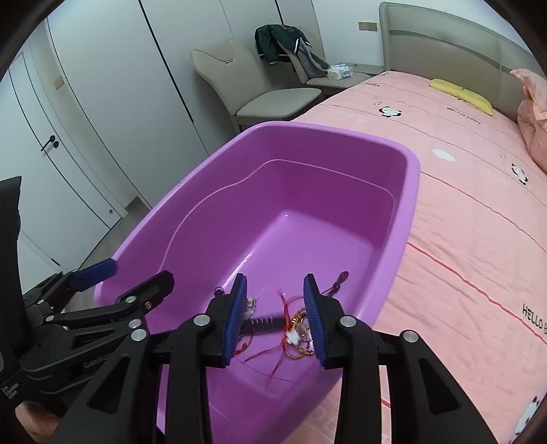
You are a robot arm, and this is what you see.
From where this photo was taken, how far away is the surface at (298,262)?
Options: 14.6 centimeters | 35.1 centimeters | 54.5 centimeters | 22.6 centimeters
35.1 centimeters
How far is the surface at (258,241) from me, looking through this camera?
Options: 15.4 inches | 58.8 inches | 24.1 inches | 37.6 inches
15.4 inches
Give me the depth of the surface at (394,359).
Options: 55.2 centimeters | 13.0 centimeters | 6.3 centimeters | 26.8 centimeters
6.3 centimeters
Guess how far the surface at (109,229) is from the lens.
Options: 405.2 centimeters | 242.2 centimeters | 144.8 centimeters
144.8 centimeters
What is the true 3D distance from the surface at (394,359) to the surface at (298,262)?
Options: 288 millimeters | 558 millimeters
288 millimeters
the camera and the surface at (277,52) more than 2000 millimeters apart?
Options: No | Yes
No
